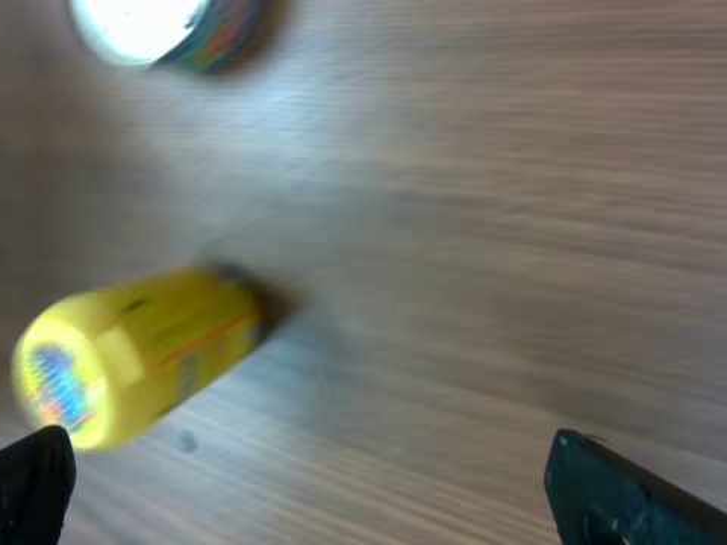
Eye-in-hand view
pixel column 112, row 227 camera depth: 258 mm.
depth reading for pixel column 579, row 138: 178 mm.
pixel column 179, row 515 depth from viewpoint: 291 mm.
pixel column 474, row 456 camera range: 217 mm.
pixel column 199, row 460 range from camera: 274 mm.
